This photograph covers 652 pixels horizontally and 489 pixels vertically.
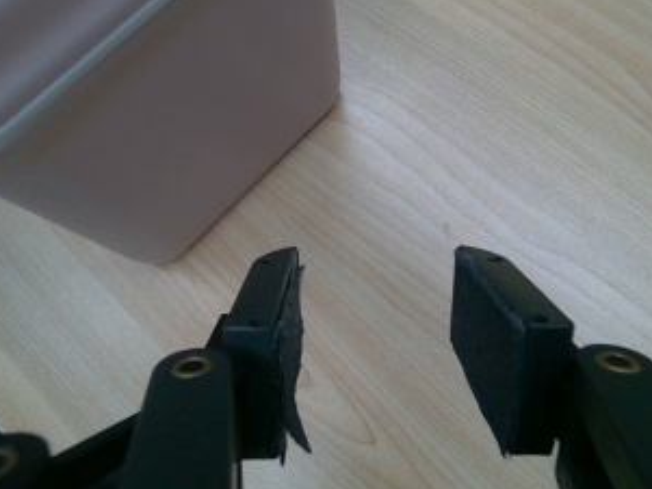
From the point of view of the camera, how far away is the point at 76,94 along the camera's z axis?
0.423 feet

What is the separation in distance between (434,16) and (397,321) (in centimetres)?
17.9

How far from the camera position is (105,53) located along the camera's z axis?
127 millimetres

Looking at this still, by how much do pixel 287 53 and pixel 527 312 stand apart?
156 mm

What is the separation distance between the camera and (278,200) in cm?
24.9

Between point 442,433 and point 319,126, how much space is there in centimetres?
16.8

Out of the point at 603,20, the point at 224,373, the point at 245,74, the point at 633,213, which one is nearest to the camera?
the point at 224,373

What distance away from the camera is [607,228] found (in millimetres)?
227

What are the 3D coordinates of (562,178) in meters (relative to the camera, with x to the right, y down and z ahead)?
(0.121, -0.034, 0.237)

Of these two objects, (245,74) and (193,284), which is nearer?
(245,74)

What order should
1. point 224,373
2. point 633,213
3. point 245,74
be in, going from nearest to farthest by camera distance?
point 224,373 < point 245,74 < point 633,213

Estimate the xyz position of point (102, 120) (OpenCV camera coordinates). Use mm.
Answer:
(-67, -37, 143)

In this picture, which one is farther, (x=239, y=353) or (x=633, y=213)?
(x=633, y=213)

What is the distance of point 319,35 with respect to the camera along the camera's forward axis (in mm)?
201

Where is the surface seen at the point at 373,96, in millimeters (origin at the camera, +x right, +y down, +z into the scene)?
(27, -82, 261)

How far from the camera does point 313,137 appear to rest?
0.257 metres

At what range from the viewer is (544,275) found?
22.4cm

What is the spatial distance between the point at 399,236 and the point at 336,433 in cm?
9.9

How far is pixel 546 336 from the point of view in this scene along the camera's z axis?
0.069 meters

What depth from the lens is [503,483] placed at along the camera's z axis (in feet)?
0.659

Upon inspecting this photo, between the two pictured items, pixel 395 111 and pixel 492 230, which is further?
pixel 395 111

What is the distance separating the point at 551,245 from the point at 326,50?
5.59 inches

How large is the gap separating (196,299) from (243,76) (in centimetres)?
11.3
